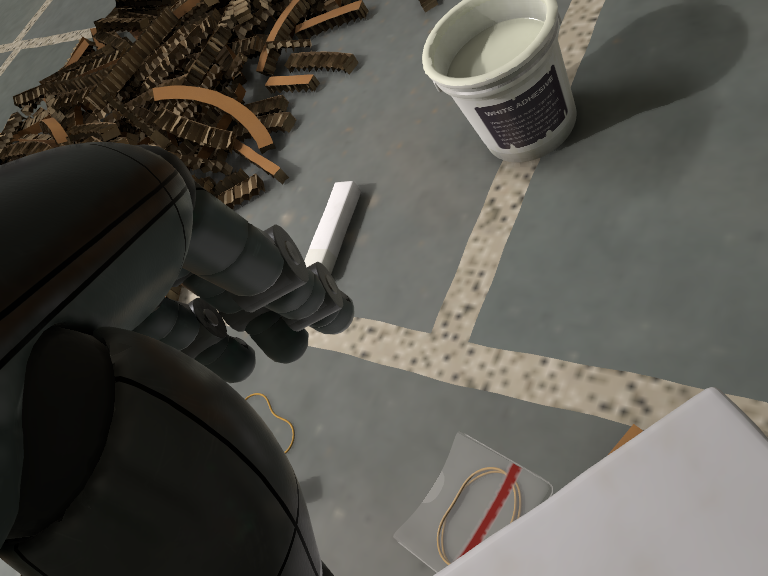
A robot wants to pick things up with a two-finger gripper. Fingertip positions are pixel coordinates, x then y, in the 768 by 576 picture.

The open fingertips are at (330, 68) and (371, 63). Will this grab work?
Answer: No

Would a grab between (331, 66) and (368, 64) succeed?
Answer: No

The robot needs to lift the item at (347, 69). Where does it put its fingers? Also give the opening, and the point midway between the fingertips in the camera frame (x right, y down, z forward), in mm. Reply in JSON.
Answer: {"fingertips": [[343, 83], [355, 48]], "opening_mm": 69, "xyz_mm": [-48, -310, 959]}

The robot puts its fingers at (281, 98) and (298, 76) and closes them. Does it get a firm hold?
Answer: Yes

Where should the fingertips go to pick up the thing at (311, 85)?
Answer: [[283, 102], [301, 72]]

